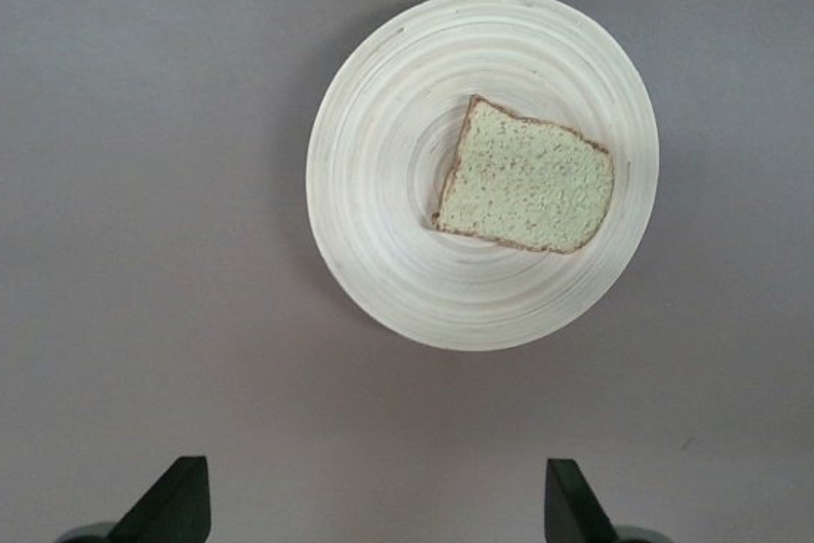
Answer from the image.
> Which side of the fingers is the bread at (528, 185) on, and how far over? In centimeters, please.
right: 10.9
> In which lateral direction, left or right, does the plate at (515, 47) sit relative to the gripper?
right
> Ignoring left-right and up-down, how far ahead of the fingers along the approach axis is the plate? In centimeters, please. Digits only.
31.7
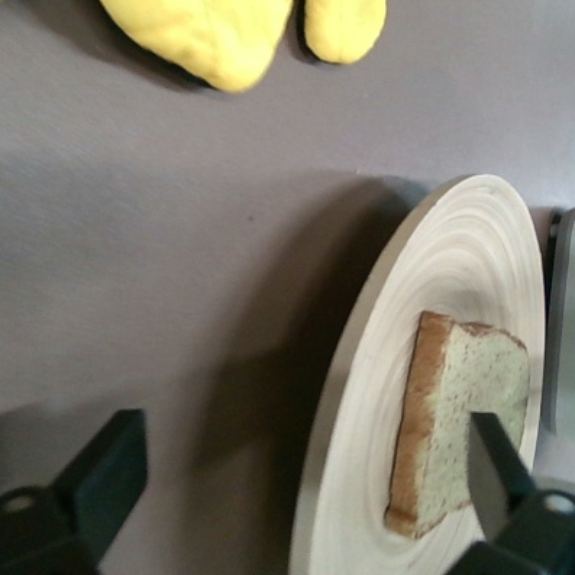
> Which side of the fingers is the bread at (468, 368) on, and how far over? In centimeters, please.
right: 7.0
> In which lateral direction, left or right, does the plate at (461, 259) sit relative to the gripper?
right
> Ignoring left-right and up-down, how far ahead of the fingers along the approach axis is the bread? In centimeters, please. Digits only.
10.1
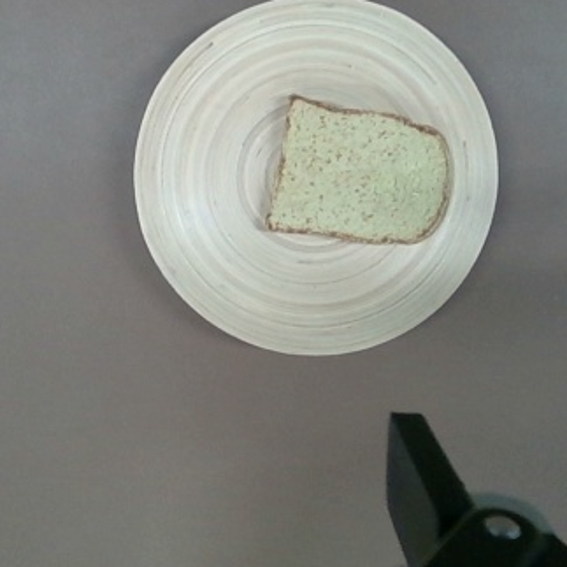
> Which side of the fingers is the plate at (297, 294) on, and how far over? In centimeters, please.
right: 6.8
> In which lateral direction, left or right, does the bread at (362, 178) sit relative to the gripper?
right
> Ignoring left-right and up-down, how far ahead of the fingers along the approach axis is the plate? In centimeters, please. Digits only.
42.6
